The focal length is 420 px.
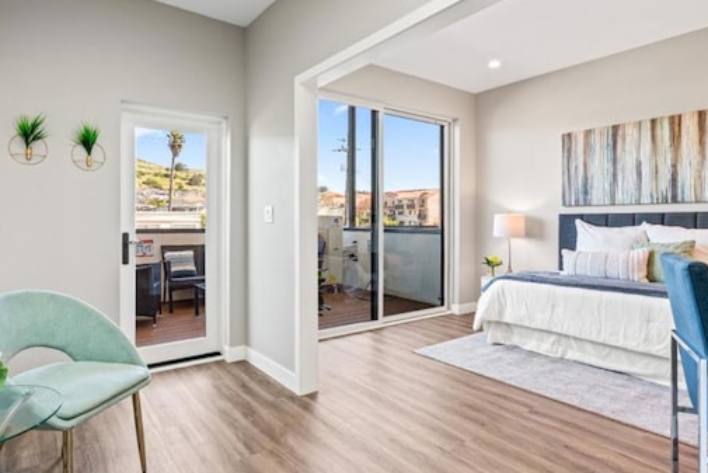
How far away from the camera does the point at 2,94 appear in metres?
2.56

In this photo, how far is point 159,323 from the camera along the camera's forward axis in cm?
339

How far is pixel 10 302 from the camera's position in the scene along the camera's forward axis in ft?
6.12

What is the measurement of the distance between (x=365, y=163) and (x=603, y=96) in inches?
102

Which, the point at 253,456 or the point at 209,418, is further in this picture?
the point at 209,418

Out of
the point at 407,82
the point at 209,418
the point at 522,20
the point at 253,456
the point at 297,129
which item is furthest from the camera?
the point at 407,82

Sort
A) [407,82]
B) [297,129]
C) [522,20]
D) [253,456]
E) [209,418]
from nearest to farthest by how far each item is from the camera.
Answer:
1. [253,456]
2. [209,418]
3. [297,129]
4. [522,20]
5. [407,82]

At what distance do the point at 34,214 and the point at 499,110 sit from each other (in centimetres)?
515

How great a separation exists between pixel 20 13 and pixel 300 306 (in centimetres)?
265

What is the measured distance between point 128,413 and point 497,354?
2897 millimetres

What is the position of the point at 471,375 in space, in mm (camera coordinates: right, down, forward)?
(882, 1056, 3265)

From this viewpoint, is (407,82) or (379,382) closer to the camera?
(379,382)

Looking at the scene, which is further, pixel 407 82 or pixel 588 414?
pixel 407 82

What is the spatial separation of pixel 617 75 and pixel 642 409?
3464mm

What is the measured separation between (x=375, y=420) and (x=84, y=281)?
221 centimetres

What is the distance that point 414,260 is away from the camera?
531 cm

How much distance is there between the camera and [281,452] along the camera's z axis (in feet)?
6.88

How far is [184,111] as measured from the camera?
10.9 feet

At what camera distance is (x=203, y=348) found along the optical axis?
3528mm

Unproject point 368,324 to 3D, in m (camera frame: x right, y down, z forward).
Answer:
(0.14, 0.97, 4.65)

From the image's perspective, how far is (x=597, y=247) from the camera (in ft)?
14.5

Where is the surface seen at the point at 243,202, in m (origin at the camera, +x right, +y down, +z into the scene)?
(-0.96, -0.29, 3.60)

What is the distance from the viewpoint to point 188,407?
258 cm
